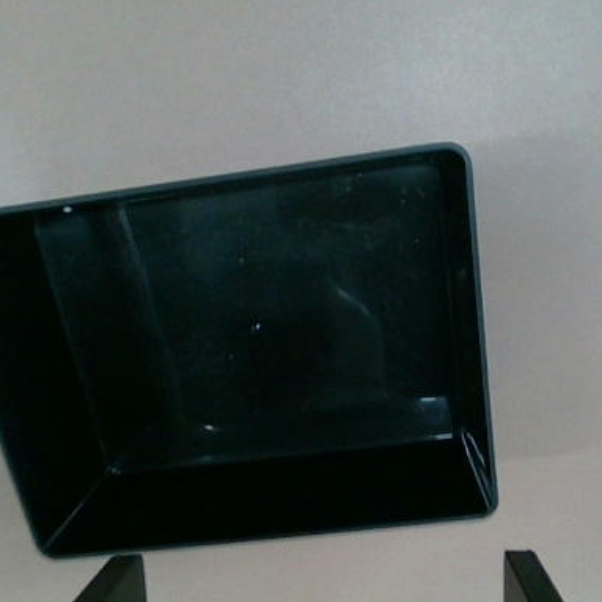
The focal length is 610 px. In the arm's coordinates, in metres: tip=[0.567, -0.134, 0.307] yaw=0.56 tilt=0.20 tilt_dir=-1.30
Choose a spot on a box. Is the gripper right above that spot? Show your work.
Box: pixel (480, 417)
Spot straight below the gripper: (370, 291)
Gap right in the image ≈ 0.077 m
Gap up in the image ≈ -0.072 m
Image right, in the arm's axes = (cos(yaw), sin(yaw)) = (cos(0.56), sin(0.56)) = (0.847, 0.531)
Image up, in the arm's axes = (-sin(yaw), cos(yaw)) = (-0.531, 0.847)
Move = gap right × image right + gap up × image up = 0.077 × (0.847, 0.531) + (-0.072) × (-0.531, 0.847) = (0.103, -0.020) m
Target = tip + move = (0.567, -0.134) + (0.103, -0.020) = (0.670, -0.154) m
Distance to move = √(0.103² + (-0.020)²) = 0.105 m
Lined up (within 0.02 m)? 0.105 ≥ 0.02, so no
